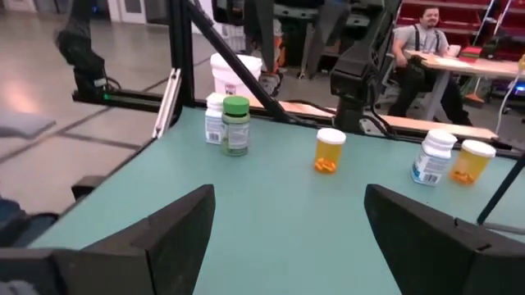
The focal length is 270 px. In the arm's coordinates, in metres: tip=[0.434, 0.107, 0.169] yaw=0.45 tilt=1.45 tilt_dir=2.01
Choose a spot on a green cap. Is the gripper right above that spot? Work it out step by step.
Green cap: at (235, 103)
Going straight down, the gripper lands: below the picture
Gap right in the picture: about -0.052 m
Gap up in the picture: about 0.325 m
Picture right, in the arm's axes = (cos(yaw), sin(yaw)) = (cos(0.45), sin(0.45)) = (0.900, 0.435)
Picture up, in the arm's axes = (-sin(yaw), cos(yaw)) = (-0.435, 0.900)
Move = gap right * picture right + gap up * picture up = -0.052 * (0.900, 0.435) + 0.325 * (-0.435, 0.900) = (-0.188, 0.270) m
New position = tip + move = (0.434, 0.107) + (-0.188, 0.270) = (0.246, 0.377) m
Length of the move = sqrt((-0.188)^2 + 0.270^2) = 0.329 m
Lined up (within 0.02 m)? 0.329 >= 0.02, so no
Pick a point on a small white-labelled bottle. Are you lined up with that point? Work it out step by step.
Small white-labelled bottle: at (432, 160)
Going straight down, the gripper lands: below the picture
Gap right in the picture: about 0.262 m
Gap up in the picture: about 0.270 m
Picture right, in the arm's axes = (cos(yaw), sin(yaw)) = (cos(0.45), sin(0.45)) = (0.900, 0.435)
Picture up, in the arm's axes = (-sin(yaw), cos(yaw)) = (-0.435, 0.900)
Move = gap right * picture right + gap up * picture up = 0.262 * (0.900, 0.435) + 0.270 * (-0.435, 0.900) = (0.118, 0.357) m
New position = tip + move = (0.434, 0.107) + (0.118, 0.357) = (0.552, 0.464) m
Length of the move = sqrt(0.118^2 + 0.357^2) = 0.376 m
Lined up (within 0.02 m)? 0.376 >= 0.02, so no
